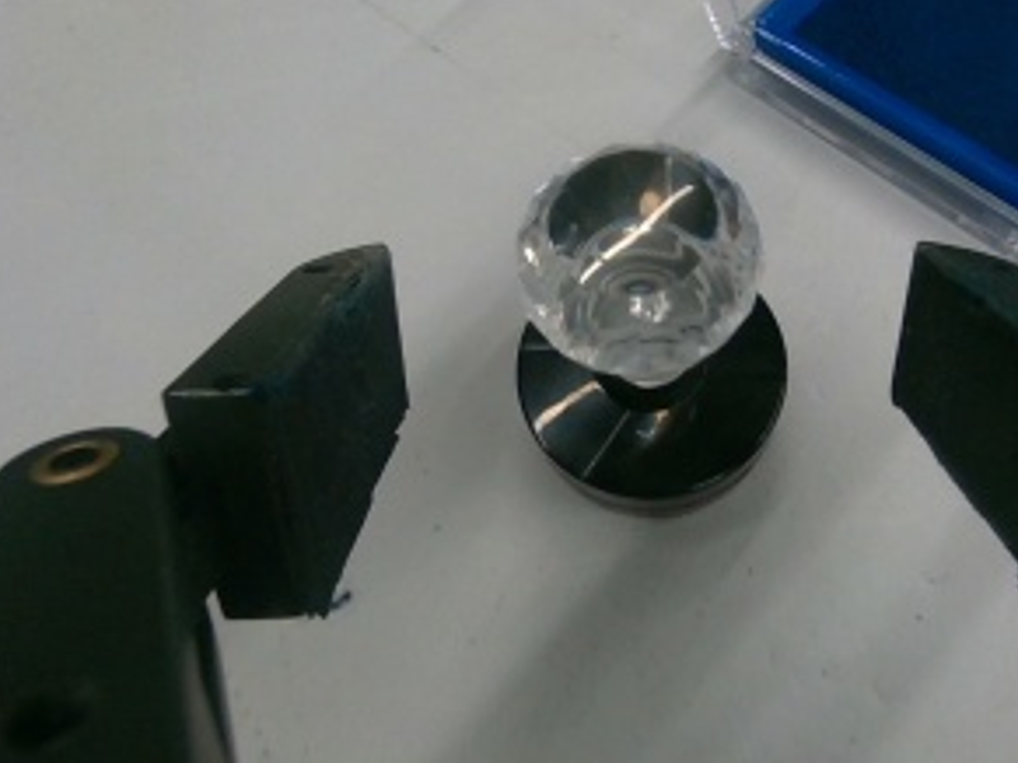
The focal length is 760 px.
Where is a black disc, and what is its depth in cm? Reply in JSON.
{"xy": [655, 446], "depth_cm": 14.4}
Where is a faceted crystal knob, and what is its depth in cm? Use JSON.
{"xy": [641, 239], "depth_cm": 10.5}
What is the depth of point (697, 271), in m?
0.105
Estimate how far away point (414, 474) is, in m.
0.166
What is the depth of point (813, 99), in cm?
18.1
